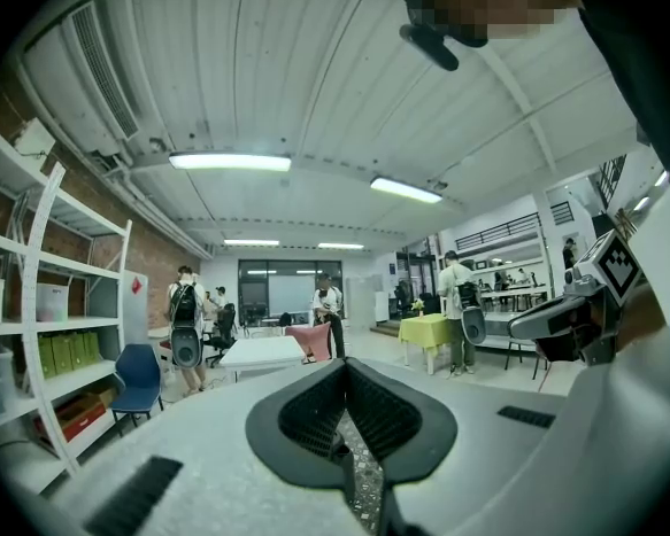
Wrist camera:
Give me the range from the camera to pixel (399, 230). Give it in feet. 14.5 ft
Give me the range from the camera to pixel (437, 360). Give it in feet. 7.7 ft
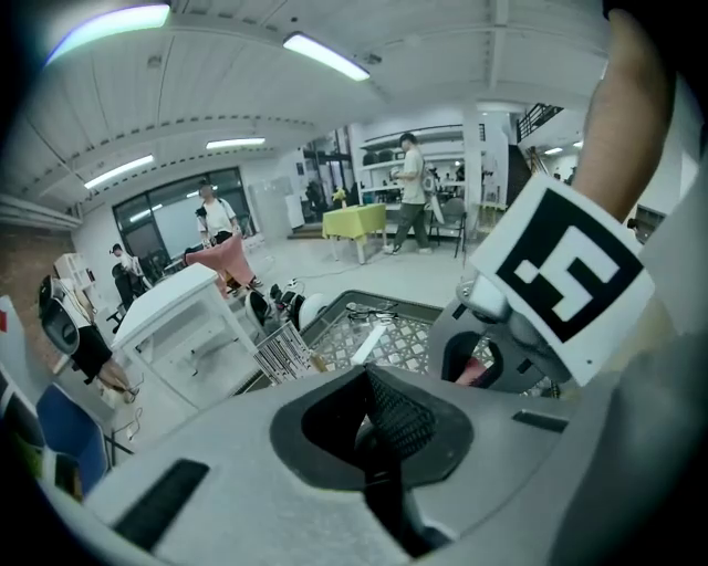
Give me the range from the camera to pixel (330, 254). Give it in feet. 9.5 ft
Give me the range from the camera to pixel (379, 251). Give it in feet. 8.9 ft
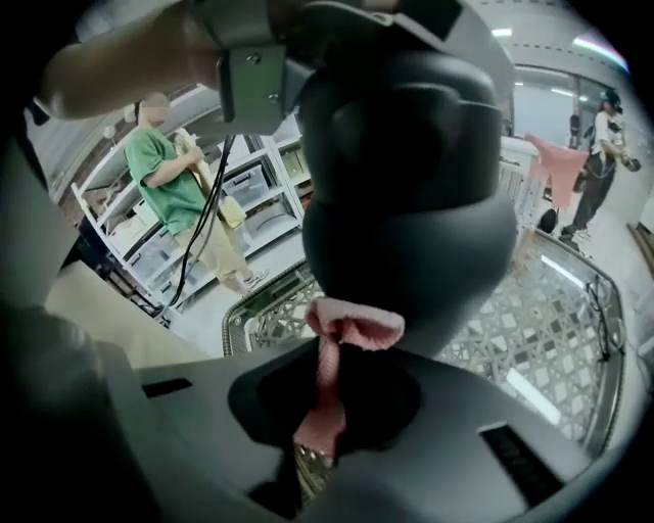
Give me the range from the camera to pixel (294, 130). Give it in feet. 4.2 ft
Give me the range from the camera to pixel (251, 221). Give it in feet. 6.6 ft
